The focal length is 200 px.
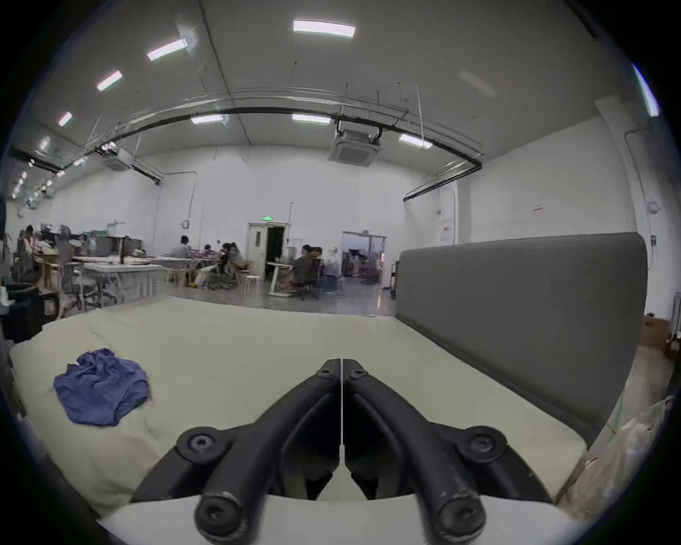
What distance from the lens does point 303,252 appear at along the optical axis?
4597 millimetres

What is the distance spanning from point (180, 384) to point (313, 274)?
13.521 ft

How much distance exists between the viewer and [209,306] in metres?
1.226

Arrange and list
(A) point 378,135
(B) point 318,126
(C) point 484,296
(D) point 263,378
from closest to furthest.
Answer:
1. (D) point 263,378
2. (C) point 484,296
3. (A) point 378,135
4. (B) point 318,126

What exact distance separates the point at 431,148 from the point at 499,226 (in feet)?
12.026

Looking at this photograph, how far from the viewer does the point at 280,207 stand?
6.879 m

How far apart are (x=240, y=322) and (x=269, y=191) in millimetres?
6937

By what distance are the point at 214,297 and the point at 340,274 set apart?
4.533 m

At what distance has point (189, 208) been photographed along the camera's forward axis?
6.126 meters

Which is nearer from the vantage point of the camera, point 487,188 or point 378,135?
point 378,135

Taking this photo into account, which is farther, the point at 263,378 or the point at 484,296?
the point at 484,296

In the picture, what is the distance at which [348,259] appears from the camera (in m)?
7.547

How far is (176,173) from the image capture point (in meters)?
5.848

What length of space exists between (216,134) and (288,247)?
5.276 meters

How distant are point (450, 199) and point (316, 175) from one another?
17.974 feet

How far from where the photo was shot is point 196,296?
3.348 meters

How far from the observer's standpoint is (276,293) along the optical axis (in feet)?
14.685

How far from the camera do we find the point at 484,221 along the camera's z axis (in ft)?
20.284

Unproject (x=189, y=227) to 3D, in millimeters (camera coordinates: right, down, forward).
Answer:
(-5739, -1732, 6181)

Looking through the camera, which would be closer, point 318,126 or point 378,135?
point 378,135

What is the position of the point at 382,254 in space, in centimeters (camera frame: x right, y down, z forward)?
(161.1, -68.7, 766.9)

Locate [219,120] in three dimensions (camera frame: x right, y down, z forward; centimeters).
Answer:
(-377.4, -473.9, 431.4)

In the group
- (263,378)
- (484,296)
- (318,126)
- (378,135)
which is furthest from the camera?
(318,126)
